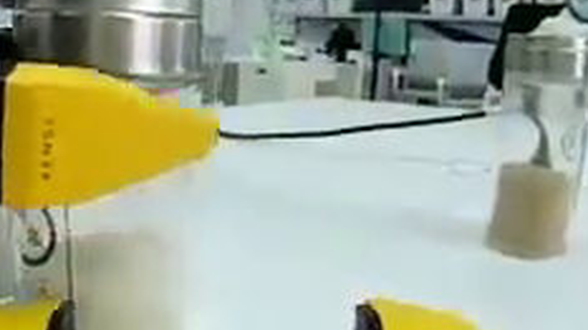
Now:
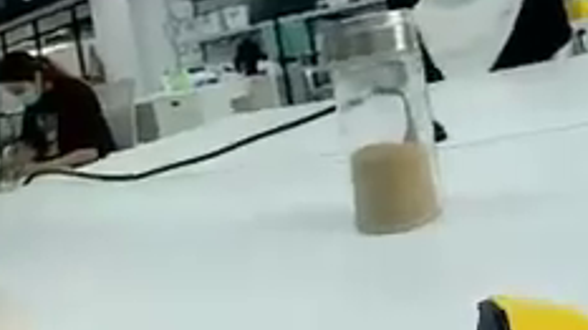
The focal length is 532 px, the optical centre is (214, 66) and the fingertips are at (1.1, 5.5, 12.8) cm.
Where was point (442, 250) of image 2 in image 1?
[571, 286]
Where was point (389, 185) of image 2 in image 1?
[530, 209]
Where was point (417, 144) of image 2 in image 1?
[560, 175]
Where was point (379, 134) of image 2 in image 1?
[515, 155]
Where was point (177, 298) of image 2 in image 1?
[318, 278]
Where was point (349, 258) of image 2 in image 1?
[482, 274]
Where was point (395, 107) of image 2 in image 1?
[529, 130]
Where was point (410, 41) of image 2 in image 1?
[584, 71]
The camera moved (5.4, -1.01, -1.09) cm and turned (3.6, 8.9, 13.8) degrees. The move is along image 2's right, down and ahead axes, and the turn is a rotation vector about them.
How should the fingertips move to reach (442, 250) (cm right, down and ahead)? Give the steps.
In image 1: (571, 286)
Lens distortion: too large to triangulate
Depth by eye ≈ 23.6 cm
Right of the camera ≈ 11.4 cm
Down from the camera ≈ 9.2 cm
From the fingertips = (right, down, depth) − fingertips = (11.4, 9.2, 23.6) − (1.1, 5.5, 12.8) = (10.3, 3.7, 10.8) cm
Is that point where the fingertips would close? no
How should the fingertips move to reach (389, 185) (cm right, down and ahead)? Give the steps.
In image 1: (530, 209)
Lens distortion: too large to triangulate
Depth by eye ≈ 27.8 cm
Right of the camera ≈ 9.7 cm
Down from the camera ≈ 6.6 cm
From the fingertips = (right, down, depth) − fingertips = (9.7, 6.6, 27.8) − (1.1, 5.5, 12.8) = (8.6, 1.1, 15.0) cm
Is that point where the fingertips would close? no
